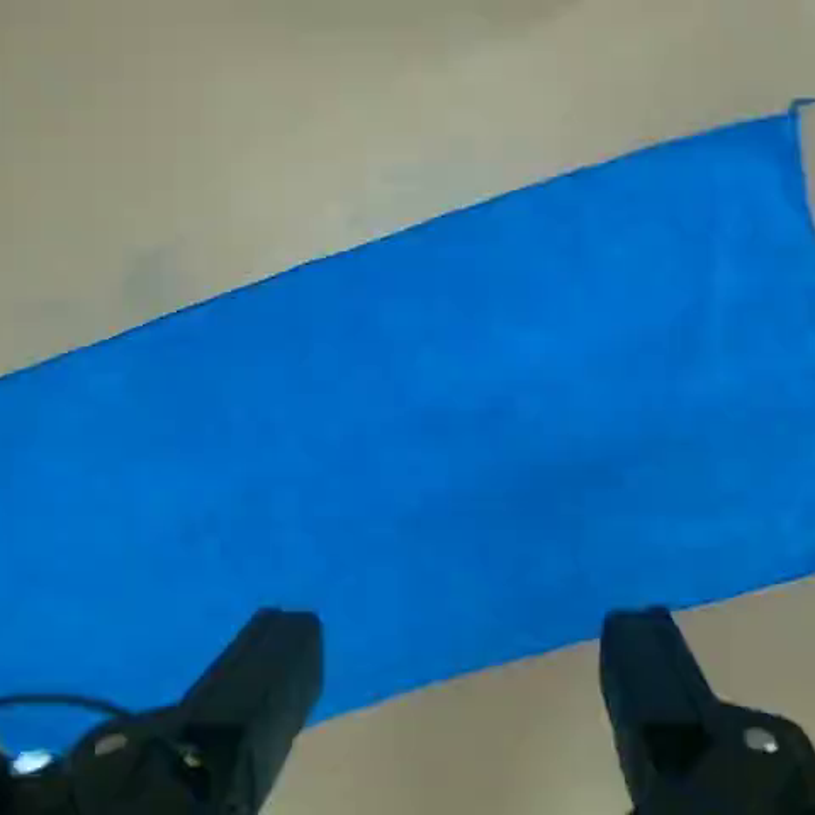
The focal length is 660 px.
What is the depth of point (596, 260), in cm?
46.7
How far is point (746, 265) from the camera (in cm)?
46.8
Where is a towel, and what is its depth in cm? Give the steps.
Position in the image: (437, 410)
Opposite edges: (338, 255), (459, 674)
Size in the image = √((459 − 338)² + (674 − 255)²) = 436 px
True size ≈ 33.8 cm
Depth = focal length × true size ÷ size in the image = 660 × 33.8 ÷ 436 = 51.2 cm
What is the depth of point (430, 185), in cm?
45.8
